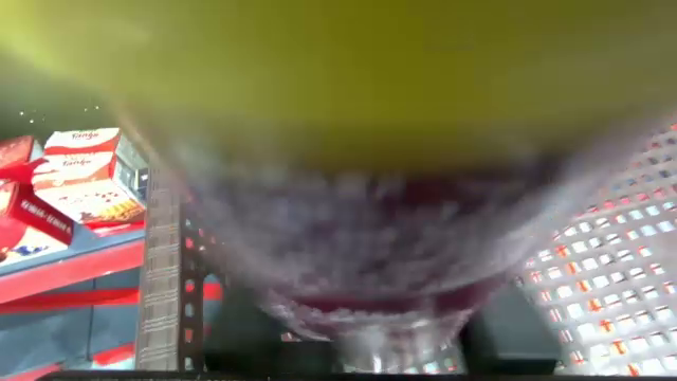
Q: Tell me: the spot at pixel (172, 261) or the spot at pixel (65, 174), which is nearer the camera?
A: the spot at pixel (172, 261)
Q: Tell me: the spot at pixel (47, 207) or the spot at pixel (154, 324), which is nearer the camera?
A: the spot at pixel (154, 324)
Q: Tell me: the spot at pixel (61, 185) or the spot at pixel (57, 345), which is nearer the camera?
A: the spot at pixel (61, 185)
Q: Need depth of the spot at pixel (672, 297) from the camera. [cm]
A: about 18.9 centimeters
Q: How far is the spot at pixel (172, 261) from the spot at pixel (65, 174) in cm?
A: about 40.1 centimeters
